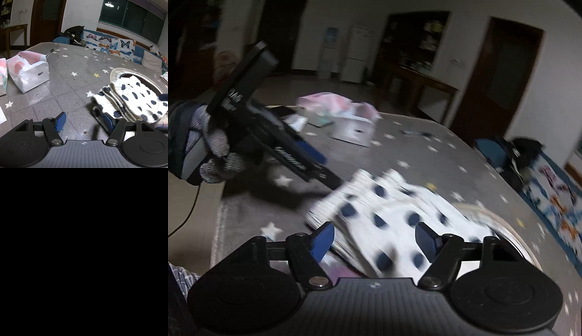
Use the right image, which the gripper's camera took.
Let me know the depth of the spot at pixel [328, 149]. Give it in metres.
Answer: It's roughly 0.361 m from the lens.
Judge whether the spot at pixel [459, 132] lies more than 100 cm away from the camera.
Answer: Yes.
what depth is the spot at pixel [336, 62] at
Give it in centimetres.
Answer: About 399.9 cm.
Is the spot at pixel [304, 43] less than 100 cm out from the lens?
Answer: No.
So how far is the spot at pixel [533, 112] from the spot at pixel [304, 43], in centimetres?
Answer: 468.5 cm
